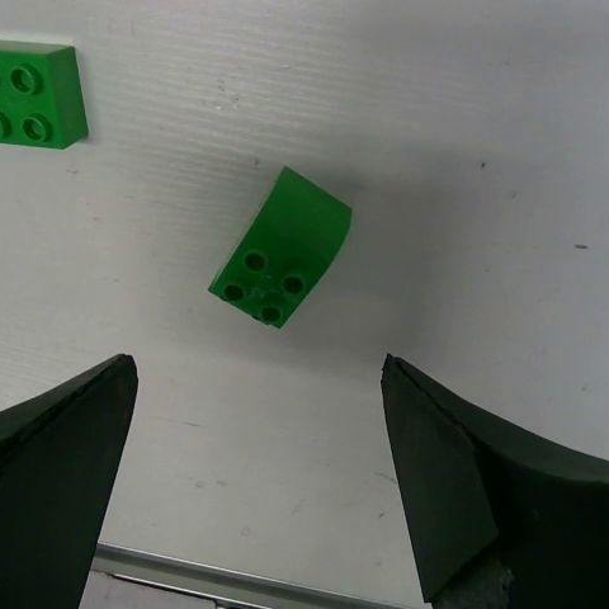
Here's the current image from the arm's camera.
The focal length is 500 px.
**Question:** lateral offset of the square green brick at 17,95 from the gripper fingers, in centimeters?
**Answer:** left by 8.4 cm

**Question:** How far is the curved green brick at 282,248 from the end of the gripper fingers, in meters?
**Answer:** 0.047 m

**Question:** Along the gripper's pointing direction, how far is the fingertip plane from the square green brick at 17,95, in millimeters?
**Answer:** 82 mm

